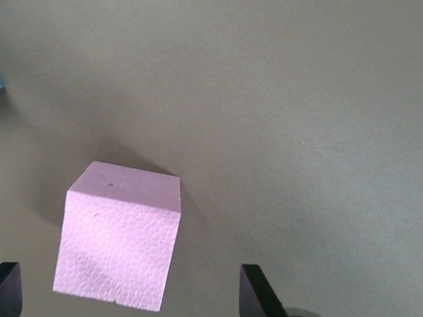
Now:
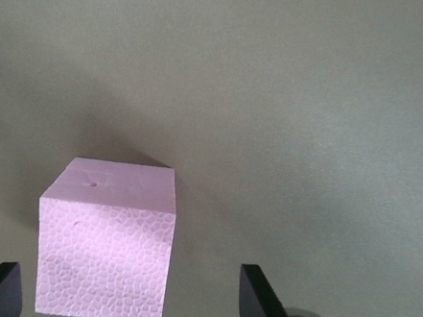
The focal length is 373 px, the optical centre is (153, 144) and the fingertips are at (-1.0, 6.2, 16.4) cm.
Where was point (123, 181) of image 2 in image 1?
[135, 183]
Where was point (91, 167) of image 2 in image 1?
[108, 170]
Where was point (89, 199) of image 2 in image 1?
[108, 195]
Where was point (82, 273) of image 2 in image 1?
[96, 258]
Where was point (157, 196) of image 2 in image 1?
[165, 198]
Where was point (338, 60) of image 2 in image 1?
[327, 93]
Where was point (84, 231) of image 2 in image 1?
[102, 222]
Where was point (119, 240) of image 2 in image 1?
[130, 232]
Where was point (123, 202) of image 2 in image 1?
[136, 200]
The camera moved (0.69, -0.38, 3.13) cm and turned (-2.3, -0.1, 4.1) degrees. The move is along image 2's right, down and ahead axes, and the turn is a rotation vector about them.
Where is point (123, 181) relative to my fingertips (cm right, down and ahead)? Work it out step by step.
In image 1: (135, 183)
Lens distortion: small
Corrected for the turn = (135, 183) rotated by (2.3, 0.1, -4.1) degrees = (138, 169)
Disparity in x = 138 - 123 = 15 px
Pixels from centre = 138 - 153 = -15 px
Depth = (focal length * move right - pixels from centre * move ahead) / disparity = (373 * 0.69 - (-15) * 3.13) / 15 = (257.37 - (-46.95)) / 15 = 304.32 / 15 = 20.3 cm
Right of the camera = (x - centre x) * depth / focal length = (123 - 153) * 20.3 / 373 = -1.6 cm
Down from the camera = (y - centre y) * depth / focal length = (181 - 144) * 20.3 / 373 = 2.0 cm
Offset = (right, down, depth) - fingertips = (-1.6, 2.0, 20.3) - (-1.0, 6.2, 16.4) = (-0.6, -4.2, 3.9) cm
Between the fingers? no
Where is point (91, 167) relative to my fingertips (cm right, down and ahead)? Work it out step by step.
In image 1: (108, 170)
Lens distortion: small
Corrected for the turn = (108, 170) rotated by (2.3, 0.1, -4.1) degrees = (110, 158)
Disparity in x = 110 - 91 = 19 px
Pixels from centre = 110 - 153 = -43 px
Depth = (focal length * move right - pixels from centre * move ahead) / disparity = (373 * 0.69 - (-43) * 3.13) / 19 = (257.37 - (-134.59)) / 19 = 391.96 / 19 = 20.6 cm
Right of the camera = (x - centre x) * depth / focal length = (91 - 153) * 20.6 / 373 = -3.4 cm
Down from the camera = (y - centre y) * depth / focal length = (167 - 144) * 20.6 / 373 = 1.3 cm
Offset = (right, down, depth) - fingertips = (-3.4, 1.3, 20.6) - (-1.0, 6.2, 16.4) = (-2.4, -4.9, 4.2) cm
Between the fingers? no
